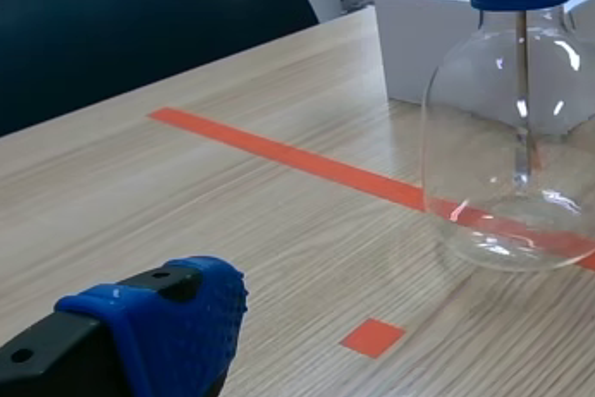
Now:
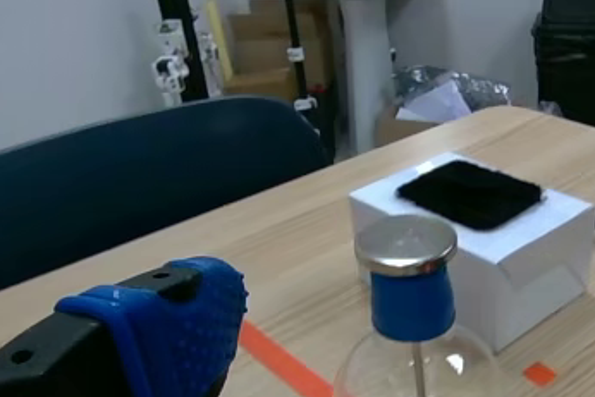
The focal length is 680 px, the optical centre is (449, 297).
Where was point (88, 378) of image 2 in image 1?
on the gripper
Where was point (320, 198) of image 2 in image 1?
[321, 46]
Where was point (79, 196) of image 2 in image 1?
[48, 55]
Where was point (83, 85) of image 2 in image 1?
hidden
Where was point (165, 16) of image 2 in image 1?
out of view
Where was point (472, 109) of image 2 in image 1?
hidden
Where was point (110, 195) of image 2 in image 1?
[84, 55]
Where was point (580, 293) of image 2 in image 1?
out of view
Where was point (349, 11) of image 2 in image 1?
out of view
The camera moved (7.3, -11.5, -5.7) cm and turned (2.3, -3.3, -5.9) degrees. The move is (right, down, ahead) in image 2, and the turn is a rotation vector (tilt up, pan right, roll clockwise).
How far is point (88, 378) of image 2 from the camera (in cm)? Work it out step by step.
Same point in image 1: it moves with the camera, so can't triangulate
Estimated depth ~ 8.1 cm
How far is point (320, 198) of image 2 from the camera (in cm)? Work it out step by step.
Same point in image 1: (321, 46)
Lens distortion: small
Corrected for the turn = (321, 46) rotated by (-2.3, 3.3, 5.9) degrees = (387, 69)
Shift in y = 69 - 198 = -129 px
Pixels from centre = 69 - 297 = -228 px
Depth = (focal length * move down - pixels from centre * move ahead) / shift = (680 * (-11.5) - (-228) * (-5.7)) / (-129) = (-7820 - 1299.6) / (-129) = -9119.6 / (-129) = 70.7 cm
